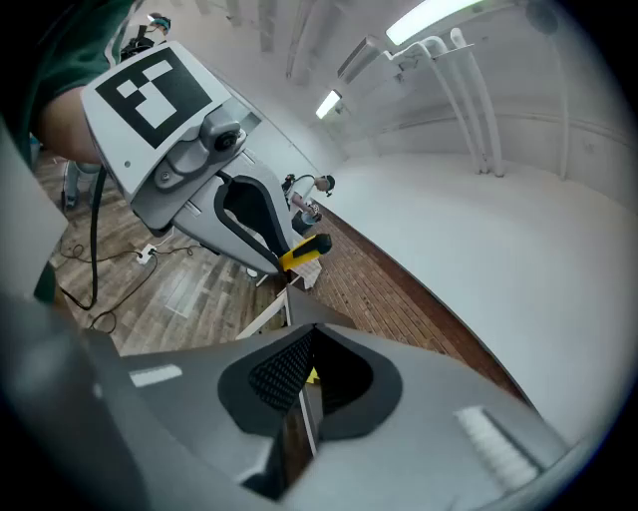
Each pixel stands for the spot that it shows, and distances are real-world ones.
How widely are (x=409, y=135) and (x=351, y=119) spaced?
136.3 cm

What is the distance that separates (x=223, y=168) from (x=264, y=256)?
8.3 cm

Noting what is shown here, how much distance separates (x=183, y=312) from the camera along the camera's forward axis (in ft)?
2.896

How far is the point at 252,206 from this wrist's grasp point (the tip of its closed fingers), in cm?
12.3

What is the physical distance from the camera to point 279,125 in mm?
3160

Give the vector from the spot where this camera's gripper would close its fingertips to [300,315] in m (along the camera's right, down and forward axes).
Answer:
(-0.100, 0.312, 0.699)

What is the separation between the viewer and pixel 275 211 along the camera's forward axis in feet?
0.459

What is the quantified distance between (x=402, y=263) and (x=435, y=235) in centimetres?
39.7

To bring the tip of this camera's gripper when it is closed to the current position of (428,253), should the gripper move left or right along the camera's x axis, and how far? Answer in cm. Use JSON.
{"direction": "right", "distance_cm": 91.9}

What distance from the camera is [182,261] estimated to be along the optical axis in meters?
1.172

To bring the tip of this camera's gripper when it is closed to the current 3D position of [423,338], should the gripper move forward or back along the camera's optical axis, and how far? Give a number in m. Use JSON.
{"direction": "forward", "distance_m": 0.783}

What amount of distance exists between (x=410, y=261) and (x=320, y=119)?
410.1 centimetres

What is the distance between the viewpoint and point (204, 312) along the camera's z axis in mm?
1039

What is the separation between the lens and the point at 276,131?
10.551ft

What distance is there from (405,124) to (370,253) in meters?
2.063

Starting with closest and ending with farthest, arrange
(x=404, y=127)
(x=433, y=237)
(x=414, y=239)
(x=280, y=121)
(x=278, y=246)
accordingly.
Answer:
(x=278, y=246) → (x=433, y=237) → (x=414, y=239) → (x=404, y=127) → (x=280, y=121)

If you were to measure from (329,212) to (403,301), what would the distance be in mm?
2424

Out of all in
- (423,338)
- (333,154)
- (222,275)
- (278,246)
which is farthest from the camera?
(333,154)

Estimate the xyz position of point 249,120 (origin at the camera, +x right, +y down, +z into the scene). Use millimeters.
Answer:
(-1792, -3347, 2943)

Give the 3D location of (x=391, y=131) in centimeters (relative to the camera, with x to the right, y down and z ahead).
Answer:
(122.9, -205.5, 205.0)

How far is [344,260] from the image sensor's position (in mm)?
2000

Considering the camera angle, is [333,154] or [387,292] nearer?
[387,292]

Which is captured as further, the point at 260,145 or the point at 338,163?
the point at 338,163

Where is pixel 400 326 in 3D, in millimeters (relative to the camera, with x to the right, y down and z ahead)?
(651, 615, 1062)

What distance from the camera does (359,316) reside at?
1.372 meters

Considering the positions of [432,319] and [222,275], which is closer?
[432,319]

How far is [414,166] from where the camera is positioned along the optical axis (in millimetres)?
1861
